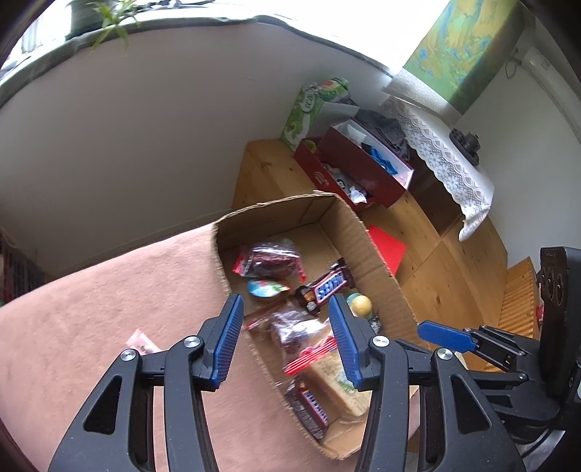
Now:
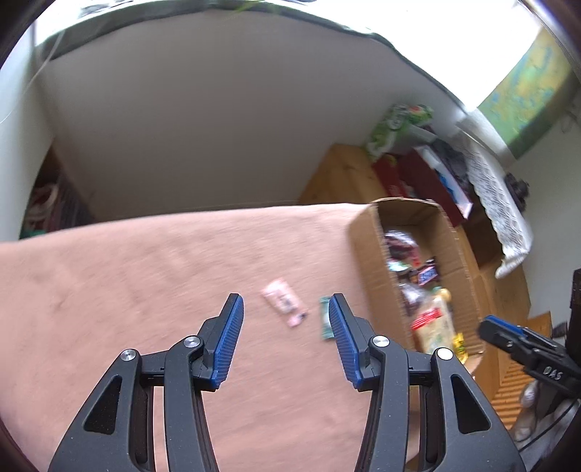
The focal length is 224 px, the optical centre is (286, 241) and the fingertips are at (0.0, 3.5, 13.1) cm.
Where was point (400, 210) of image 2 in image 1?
[275, 215]
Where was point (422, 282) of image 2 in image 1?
[323, 297]
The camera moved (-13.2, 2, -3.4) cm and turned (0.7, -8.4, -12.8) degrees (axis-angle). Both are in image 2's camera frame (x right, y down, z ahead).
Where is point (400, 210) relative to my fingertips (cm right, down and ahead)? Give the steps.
Match in image 1: (275, 215)
Lens distortion: too large to triangulate
Depth by eye: about 28.5 cm
Right of the camera: about 16.1 cm
Down from the camera: about -4.4 cm
From the fingertips = (right, down, depth) - fingertips = (16.1, -4.4, 28.5) - (0.0, 3.5, 13.1) = (16.1, -7.9, 15.4) cm
Between the fingers? no
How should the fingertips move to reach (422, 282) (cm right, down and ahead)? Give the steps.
Match in image 1: (323, 297)
Lens distortion: too large to triangulate
Depth by eye: about 26.8 cm
Right of the camera: about 19.0 cm
Down from the camera: about 5.7 cm
From the fingertips = (right, down, depth) - fingertips = (19.0, 5.7, 26.8) - (0.0, 3.5, 13.1) = (19.0, 2.2, 13.7) cm
Between the fingers? no
